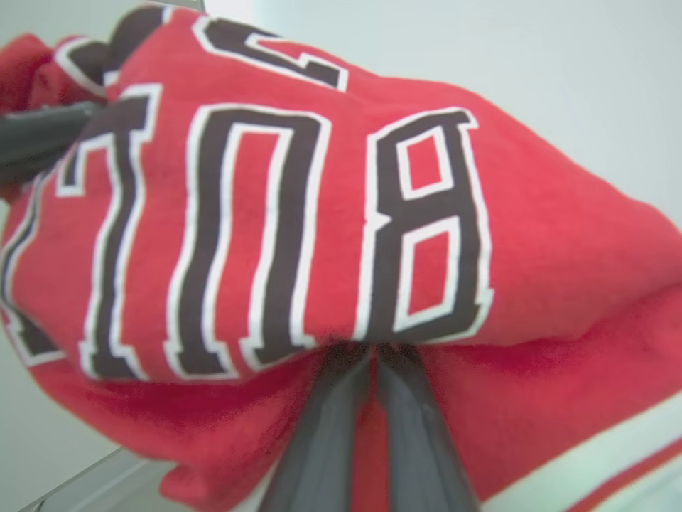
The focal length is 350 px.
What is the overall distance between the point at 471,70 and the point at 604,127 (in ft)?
0.73

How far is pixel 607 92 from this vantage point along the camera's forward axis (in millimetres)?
438

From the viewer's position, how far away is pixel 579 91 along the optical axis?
0.46 meters

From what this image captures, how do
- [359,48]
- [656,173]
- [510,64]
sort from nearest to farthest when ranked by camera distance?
1. [656,173]
2. [510,64]
3. [359,48]

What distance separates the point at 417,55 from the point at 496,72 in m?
0.15

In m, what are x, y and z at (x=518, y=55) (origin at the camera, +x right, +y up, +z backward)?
(0.260, 0.295, -0.502)

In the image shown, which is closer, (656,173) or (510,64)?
(656,173)

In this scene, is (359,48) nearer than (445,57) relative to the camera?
No

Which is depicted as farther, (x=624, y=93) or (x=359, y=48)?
(x=359, y=48)

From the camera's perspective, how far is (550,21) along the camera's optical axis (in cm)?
46.1

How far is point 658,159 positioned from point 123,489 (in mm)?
1052

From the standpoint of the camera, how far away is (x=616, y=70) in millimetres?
425

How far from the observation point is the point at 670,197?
418 mm

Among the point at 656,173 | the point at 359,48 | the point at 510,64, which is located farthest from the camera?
the point at 359,48

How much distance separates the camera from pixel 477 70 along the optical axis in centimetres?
55.1

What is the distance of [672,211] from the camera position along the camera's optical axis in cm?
42.0

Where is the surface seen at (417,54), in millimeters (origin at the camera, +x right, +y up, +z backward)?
(131, 346, -610)

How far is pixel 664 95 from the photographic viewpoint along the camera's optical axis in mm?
396

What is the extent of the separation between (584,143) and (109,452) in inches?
37.77

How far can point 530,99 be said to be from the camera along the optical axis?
50.9 centimetres

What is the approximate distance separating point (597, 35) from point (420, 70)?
27.1 centimetres

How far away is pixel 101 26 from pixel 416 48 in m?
0.50

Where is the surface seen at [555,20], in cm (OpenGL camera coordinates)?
(29.1, 32.2, -45.8)
